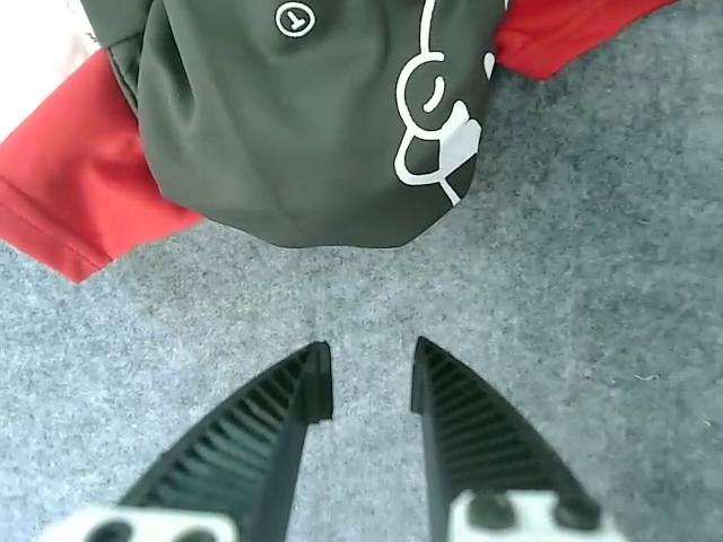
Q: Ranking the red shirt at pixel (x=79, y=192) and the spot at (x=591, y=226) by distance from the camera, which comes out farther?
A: the spot at (x=591, y=226)
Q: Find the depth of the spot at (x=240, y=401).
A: 10.7 centimetres
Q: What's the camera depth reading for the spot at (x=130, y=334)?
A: 24.5 centimetres
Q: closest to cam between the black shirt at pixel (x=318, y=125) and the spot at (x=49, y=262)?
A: the black shirt at pixel (x=318, y=125)
